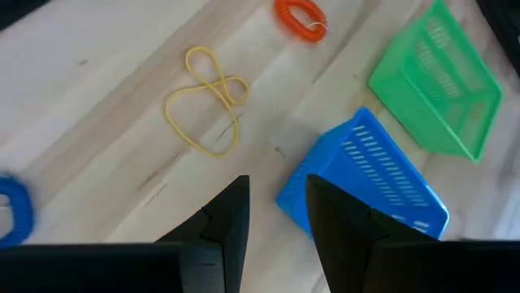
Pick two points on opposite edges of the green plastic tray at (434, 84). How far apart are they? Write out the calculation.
True size: about 15.6 cm
Edges: (397, 34), (487, 138)
Apparent size = sqrt((487 - 397)^2 + (138 - 34)^2) = 138 px
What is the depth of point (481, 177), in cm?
38.9
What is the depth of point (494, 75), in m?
0.424
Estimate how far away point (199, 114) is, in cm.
22.2
